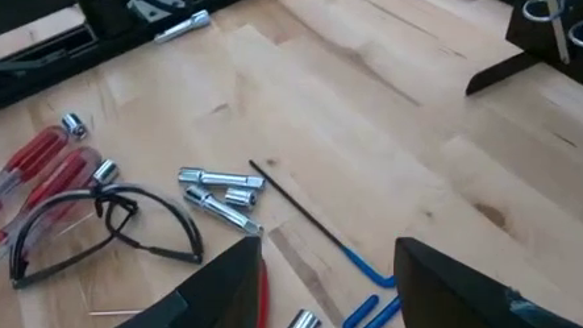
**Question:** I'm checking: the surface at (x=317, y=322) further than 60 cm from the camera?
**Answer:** No.

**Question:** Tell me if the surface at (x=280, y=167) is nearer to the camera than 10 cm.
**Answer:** No.

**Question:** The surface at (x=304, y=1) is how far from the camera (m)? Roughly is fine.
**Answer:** 0.53 m.

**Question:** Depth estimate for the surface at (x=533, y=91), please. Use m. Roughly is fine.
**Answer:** 0.37 m.

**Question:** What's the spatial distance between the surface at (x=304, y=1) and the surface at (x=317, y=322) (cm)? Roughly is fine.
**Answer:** 41 cm.

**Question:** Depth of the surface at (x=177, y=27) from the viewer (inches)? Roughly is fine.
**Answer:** 20 in.

